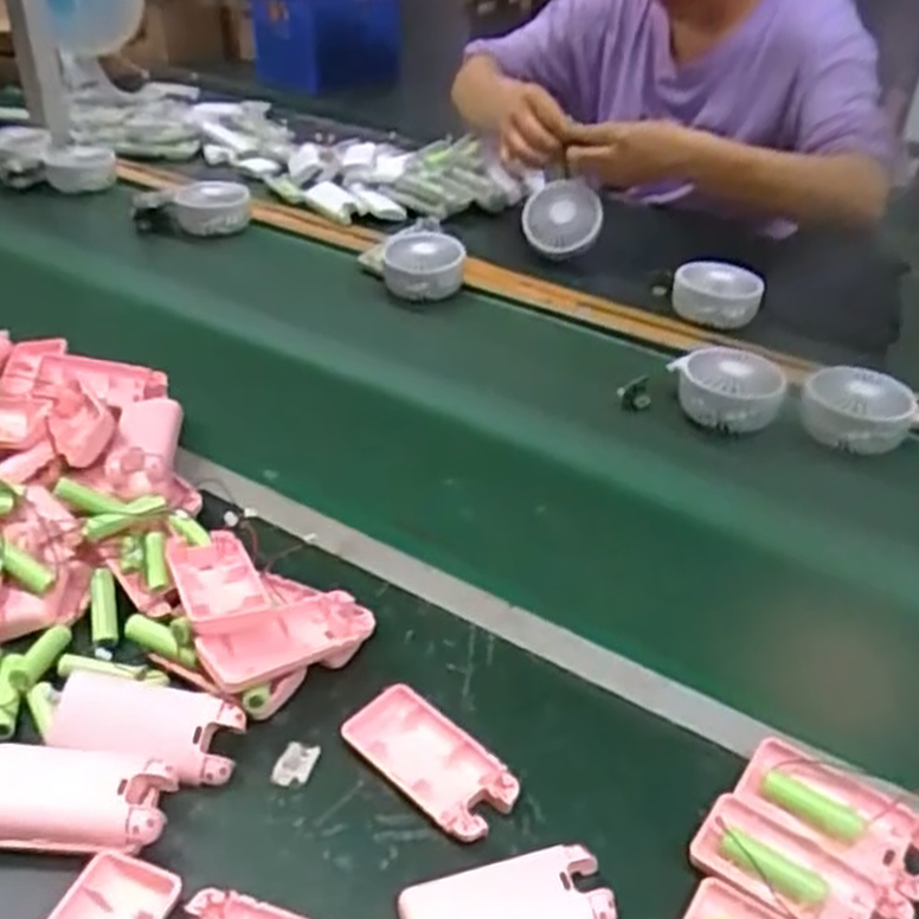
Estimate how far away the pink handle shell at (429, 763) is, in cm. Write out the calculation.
Opposite edges: (378, 695), (508, 813)
Physical span ~ 9.2 cm
Span in pixels = sqrt((508 - 378)**2 + (813 - 695)**2) = 176 px
Focal length ~ 930 px
Distance from the camera = focal length * physical span / span in pixels = 930 * 9.2 / 176 = 48.6 cm
